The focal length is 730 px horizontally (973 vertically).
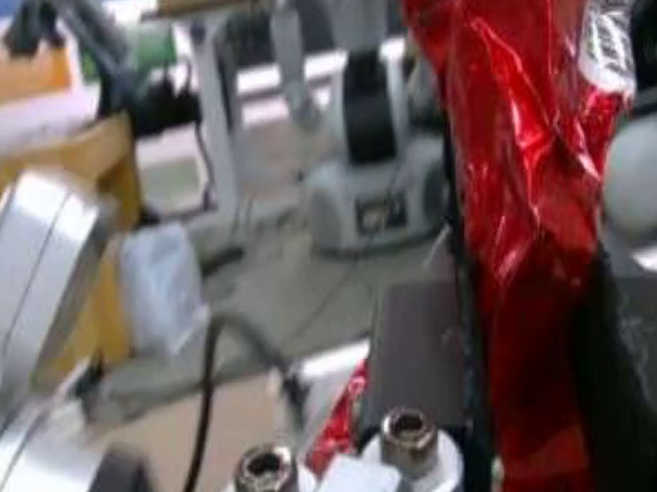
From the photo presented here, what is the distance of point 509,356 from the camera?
11.0 centimetres

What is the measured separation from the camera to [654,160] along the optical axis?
1.161m

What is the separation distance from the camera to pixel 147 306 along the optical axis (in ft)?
5.169

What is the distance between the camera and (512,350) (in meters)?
0.110

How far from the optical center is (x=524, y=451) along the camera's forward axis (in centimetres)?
11.3

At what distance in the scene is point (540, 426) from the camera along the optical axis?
113 millimetres
